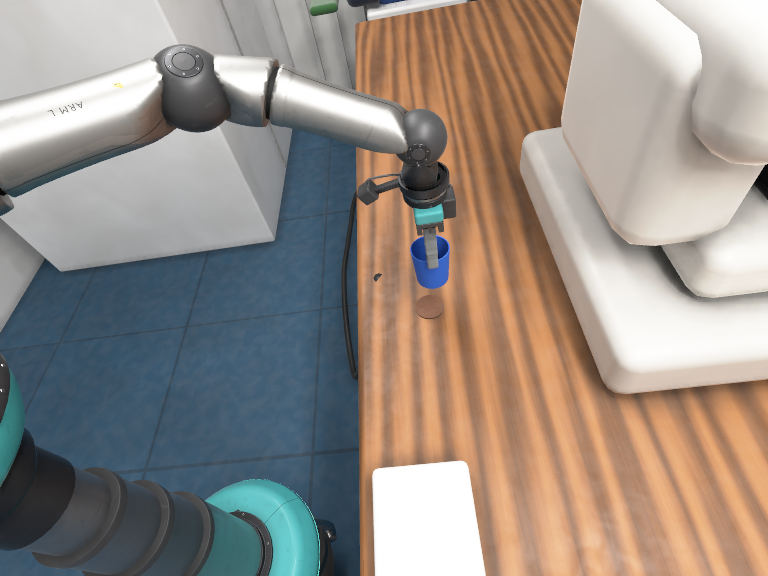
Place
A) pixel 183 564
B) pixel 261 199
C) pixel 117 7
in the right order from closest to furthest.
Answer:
pixel 183 564, pixel 117 7, pixel 261 199

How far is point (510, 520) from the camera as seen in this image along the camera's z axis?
0.610 m

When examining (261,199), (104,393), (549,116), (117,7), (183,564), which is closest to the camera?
(183,564)

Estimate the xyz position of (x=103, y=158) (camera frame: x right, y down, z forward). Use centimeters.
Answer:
(-29.5, -13.6, 45.8)

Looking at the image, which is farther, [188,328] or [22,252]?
[22,252]

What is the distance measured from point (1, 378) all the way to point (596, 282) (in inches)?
30.15

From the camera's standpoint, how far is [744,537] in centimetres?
55.9

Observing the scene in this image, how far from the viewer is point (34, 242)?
2.076 meters

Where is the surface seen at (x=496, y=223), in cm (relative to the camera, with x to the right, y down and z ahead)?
(25.1, -14.4, 97.0)

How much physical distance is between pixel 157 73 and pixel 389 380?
21.99 inches

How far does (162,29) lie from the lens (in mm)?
1391

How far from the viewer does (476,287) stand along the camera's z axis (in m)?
0.869

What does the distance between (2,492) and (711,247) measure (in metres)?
0.867

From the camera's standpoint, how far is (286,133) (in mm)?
2609

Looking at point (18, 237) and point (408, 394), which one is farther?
point (18, 237)

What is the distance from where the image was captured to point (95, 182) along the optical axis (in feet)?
5.998

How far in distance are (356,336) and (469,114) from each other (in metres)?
0.912

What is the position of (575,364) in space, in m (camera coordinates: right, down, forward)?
(0.325, 0.130, 0.738)

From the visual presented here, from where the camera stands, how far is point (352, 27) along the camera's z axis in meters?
2.616

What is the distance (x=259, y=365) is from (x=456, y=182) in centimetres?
108.3

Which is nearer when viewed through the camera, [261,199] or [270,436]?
[270,436]

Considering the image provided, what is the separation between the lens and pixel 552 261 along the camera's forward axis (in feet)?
2.890

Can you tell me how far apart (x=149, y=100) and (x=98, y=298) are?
200.9cm
